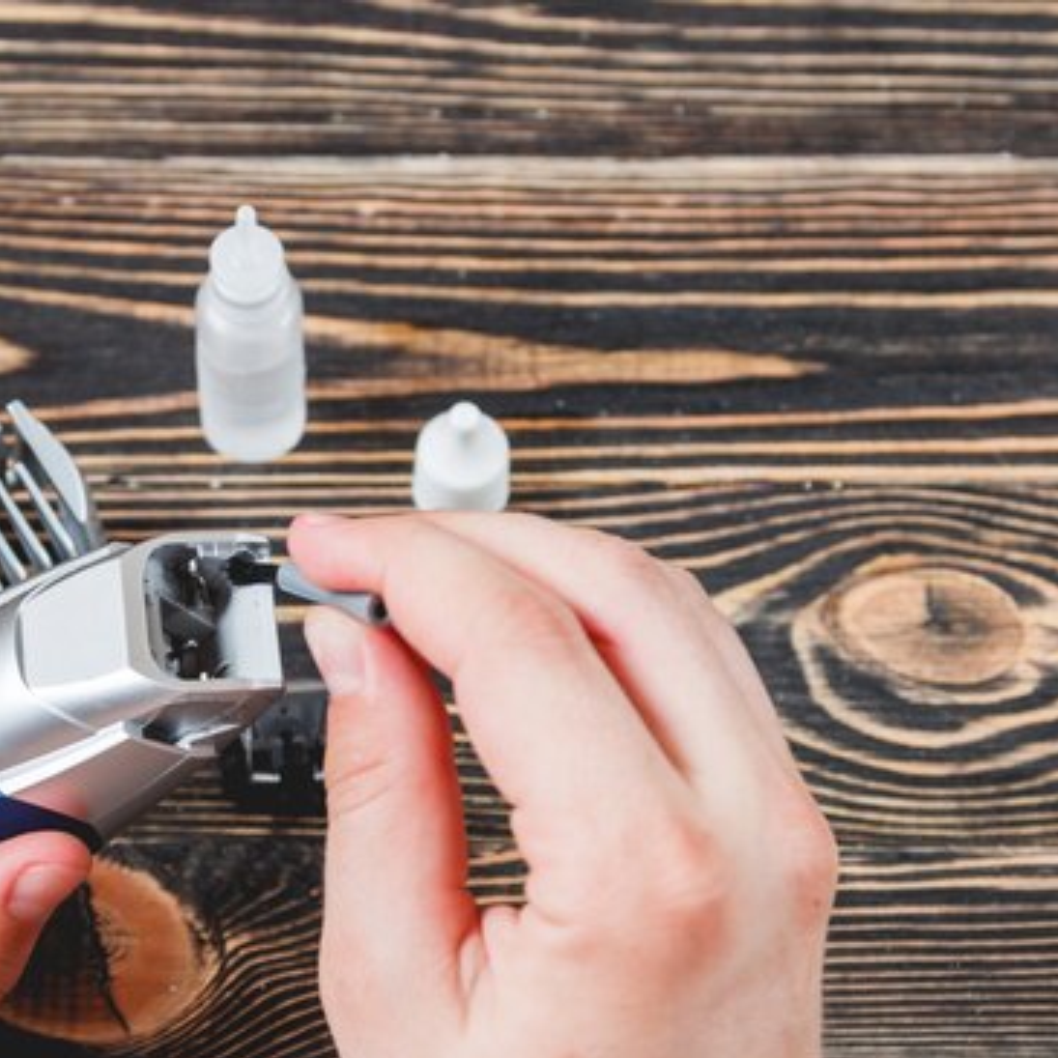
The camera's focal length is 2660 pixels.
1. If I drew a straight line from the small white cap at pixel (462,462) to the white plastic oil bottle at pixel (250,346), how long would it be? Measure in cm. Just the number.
5.6
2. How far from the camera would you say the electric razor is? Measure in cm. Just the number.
52.2
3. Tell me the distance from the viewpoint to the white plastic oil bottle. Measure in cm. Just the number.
61.9
